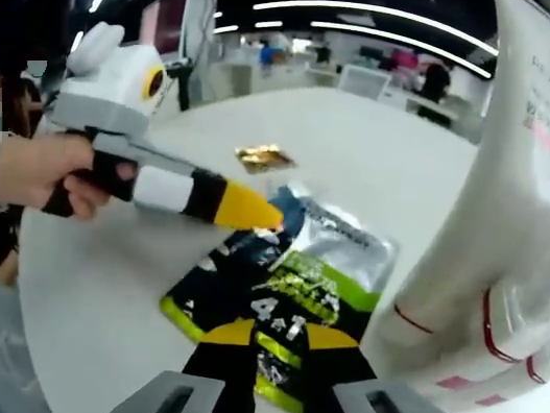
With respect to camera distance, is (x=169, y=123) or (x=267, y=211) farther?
(x=169, y=123)

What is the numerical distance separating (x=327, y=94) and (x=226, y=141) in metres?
0.627

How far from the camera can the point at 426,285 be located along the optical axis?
0.260 ft

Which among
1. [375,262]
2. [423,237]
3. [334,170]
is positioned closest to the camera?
[375,262]

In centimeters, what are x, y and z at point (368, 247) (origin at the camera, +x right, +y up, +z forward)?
(7.7, -3.3, 16.9)

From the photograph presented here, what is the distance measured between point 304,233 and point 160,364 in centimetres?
14.3

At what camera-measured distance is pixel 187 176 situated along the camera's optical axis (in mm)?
118

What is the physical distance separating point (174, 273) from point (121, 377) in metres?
0.085

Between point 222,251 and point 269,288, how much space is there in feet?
0.152

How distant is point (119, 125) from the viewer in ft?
0.353

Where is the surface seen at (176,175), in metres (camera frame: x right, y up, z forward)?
(-0.054, 0.018, 0.114)

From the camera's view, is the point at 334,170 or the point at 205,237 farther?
the point at 334,170

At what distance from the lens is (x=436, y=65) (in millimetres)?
2383

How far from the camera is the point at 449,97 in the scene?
96.73 inches

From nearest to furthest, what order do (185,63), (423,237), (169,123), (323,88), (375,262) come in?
(375,262) → (423,237) → (169,123) → (185,63) → (323,88)

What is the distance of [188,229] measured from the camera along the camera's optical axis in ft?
0.581

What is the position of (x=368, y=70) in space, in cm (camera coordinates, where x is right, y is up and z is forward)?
(70.6, 106.2, 136.2)

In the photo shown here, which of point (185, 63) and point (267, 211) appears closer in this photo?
point (267, 211)

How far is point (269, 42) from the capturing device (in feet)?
9.907

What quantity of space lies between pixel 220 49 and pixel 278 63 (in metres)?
1.334

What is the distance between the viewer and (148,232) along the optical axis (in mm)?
172

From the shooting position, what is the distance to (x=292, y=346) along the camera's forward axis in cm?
10.6

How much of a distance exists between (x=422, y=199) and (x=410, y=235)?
0.084 m
